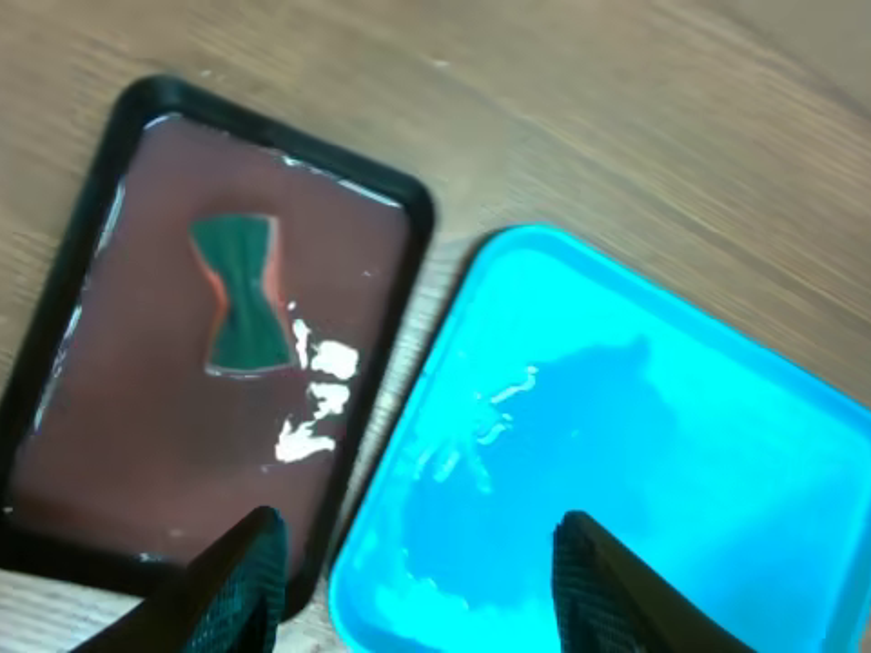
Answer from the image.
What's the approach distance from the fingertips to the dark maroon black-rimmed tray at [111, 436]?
About 20.5 cm.
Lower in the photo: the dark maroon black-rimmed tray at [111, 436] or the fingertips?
The fingertips.
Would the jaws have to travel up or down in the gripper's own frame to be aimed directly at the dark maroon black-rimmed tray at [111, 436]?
Down.
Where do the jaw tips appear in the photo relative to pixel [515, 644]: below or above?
Above.
